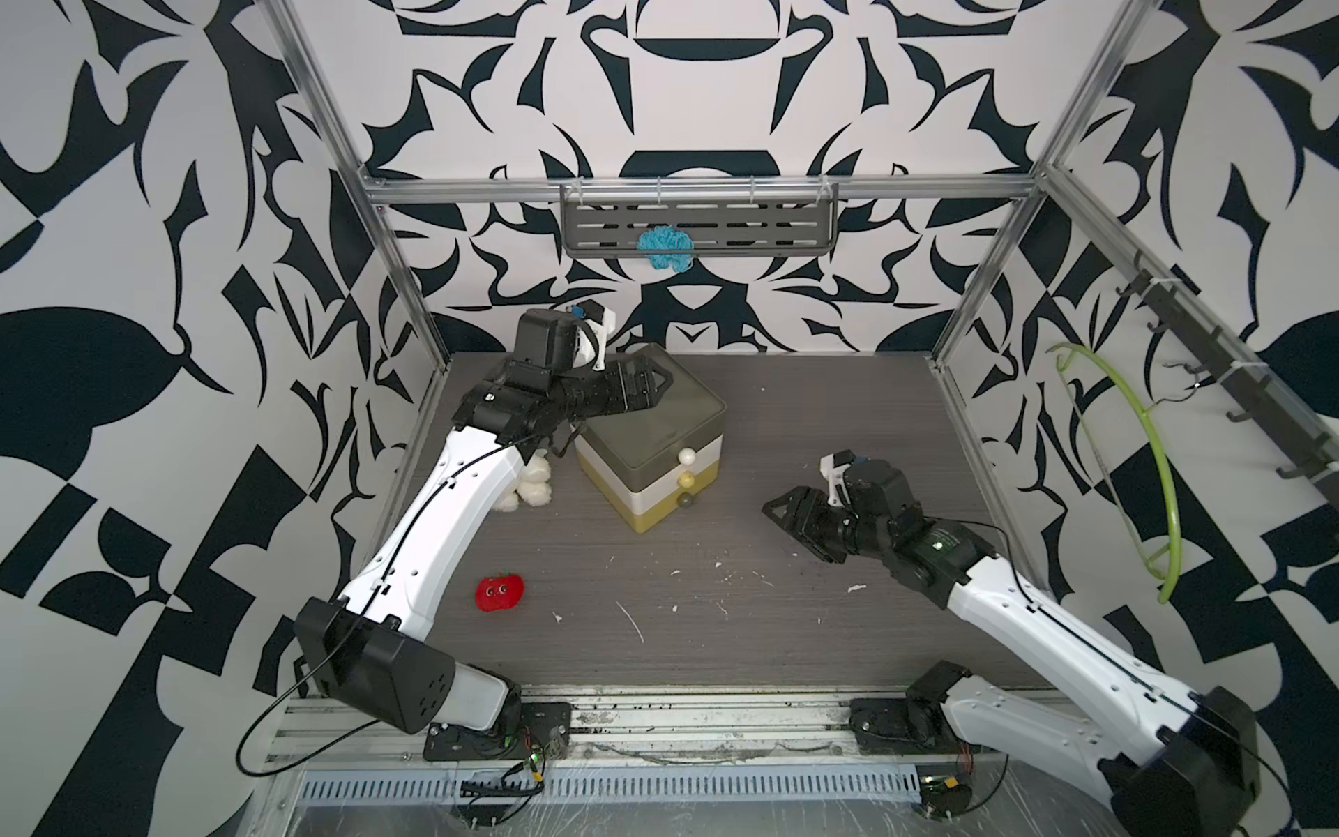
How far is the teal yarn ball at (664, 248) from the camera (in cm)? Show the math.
Edge pixels: (637, 248), (692, 248)
Real size ≈ 9.7 cm
Size in pixels = 692 - 637 = 55 px
Focal length ≈ 530 px
Distance = focal length * real size / size in pixels = 530 * 9.7 / 55 = 93.5 cm
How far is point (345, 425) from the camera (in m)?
0.921
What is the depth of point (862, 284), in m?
1.145
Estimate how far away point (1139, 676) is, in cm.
43.6
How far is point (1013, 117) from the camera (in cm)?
87.9
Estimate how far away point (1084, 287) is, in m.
0.851
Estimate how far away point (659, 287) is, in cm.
112.7
